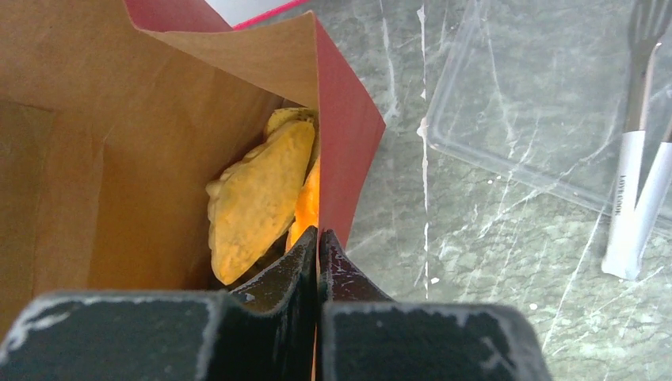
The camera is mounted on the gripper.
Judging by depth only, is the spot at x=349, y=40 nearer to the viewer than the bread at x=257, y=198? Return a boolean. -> false
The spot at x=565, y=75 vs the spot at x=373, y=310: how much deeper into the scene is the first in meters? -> 0.326 meters
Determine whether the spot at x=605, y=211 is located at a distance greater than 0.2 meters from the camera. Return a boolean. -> true
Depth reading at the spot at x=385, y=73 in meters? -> 0.363 meters
